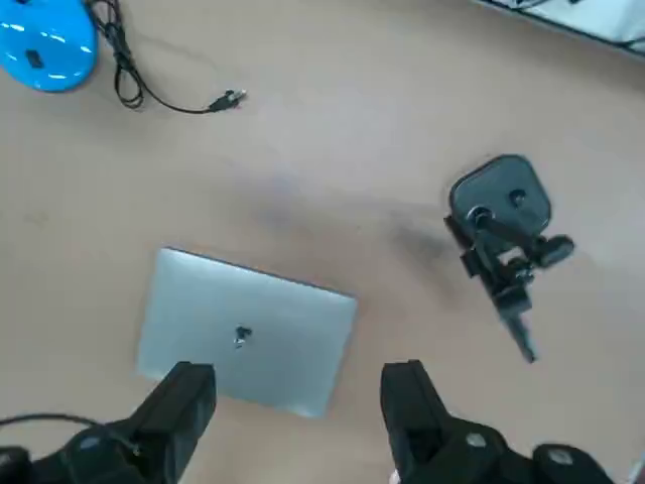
how far away is point (228, 170) from the camera in this shot
Answer:
55.3 centimeters.
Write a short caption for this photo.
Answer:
Robot gripper above assorted items on a beige surface
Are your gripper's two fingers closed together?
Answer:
No, they are apart.
From where this photo was taken, how far away is the point near (247, 333)?
Answer:
59.3 centimeters.
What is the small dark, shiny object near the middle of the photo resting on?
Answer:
It is on the flat silver panel that looks like a closed laptop.
